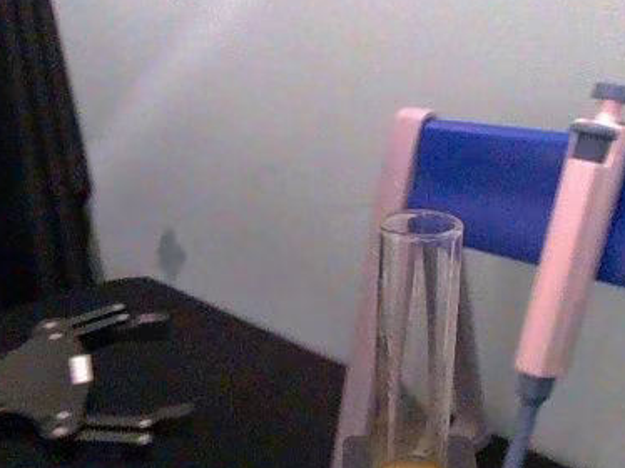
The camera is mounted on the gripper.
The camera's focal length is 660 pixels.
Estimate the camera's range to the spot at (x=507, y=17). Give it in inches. It's 17.4 inches away.
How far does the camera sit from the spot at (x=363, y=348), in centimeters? 40.4 centimeters.
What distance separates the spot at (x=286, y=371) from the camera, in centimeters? The camera is 65.2 centimeters from the spot at (x=286, y=371).
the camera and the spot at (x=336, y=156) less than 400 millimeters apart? No
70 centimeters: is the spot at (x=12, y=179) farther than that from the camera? Yes
